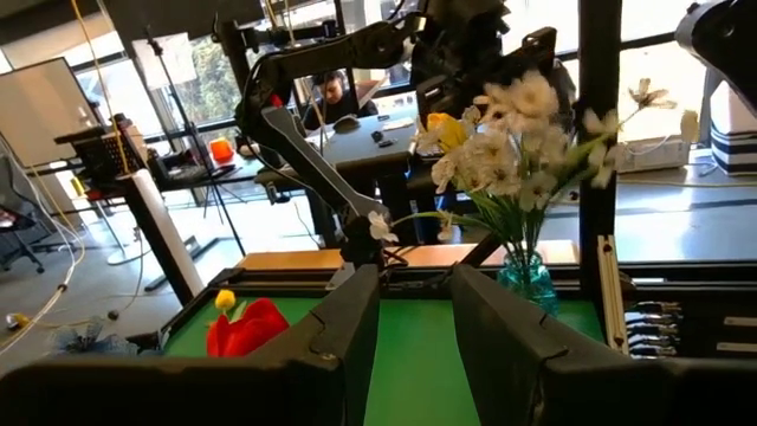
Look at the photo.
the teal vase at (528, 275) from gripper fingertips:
42 centimetres
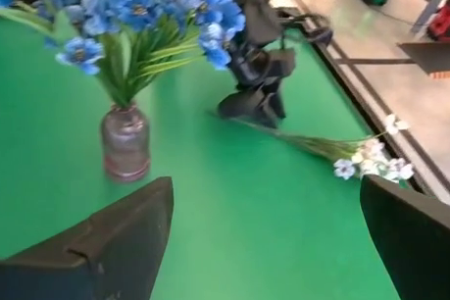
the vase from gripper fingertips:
32 centimetres
